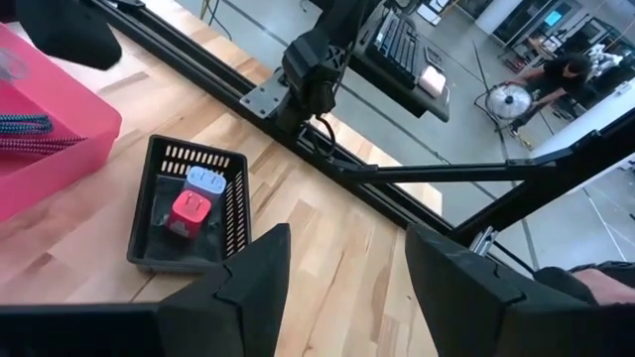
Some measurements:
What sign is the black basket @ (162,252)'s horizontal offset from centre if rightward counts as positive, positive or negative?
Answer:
negative
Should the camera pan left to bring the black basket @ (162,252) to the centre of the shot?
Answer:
yes
